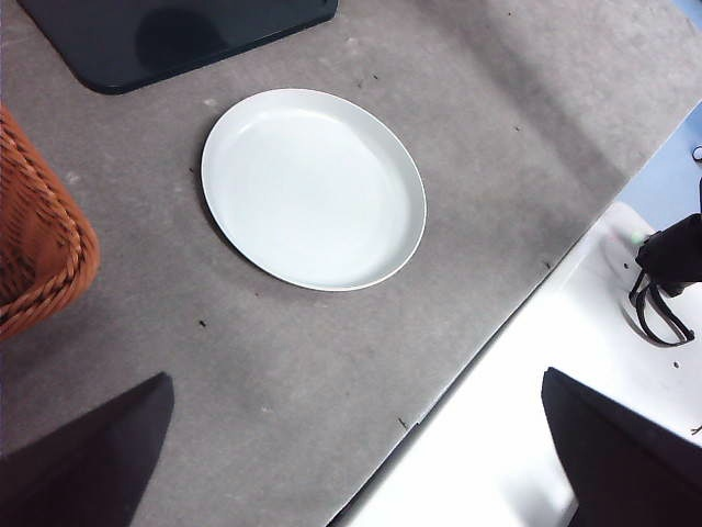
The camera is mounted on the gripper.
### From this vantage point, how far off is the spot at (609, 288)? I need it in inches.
Roughly 19.8 inches.

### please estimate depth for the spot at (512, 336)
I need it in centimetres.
It's 43.5 centimetres away.

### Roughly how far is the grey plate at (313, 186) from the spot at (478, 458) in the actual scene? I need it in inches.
That's roughly 9.9 inches.

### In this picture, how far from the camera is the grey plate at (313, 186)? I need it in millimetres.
416 millimetres.

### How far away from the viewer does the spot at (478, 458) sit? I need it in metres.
About 0.378 metres.

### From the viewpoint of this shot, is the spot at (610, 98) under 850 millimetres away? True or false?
True

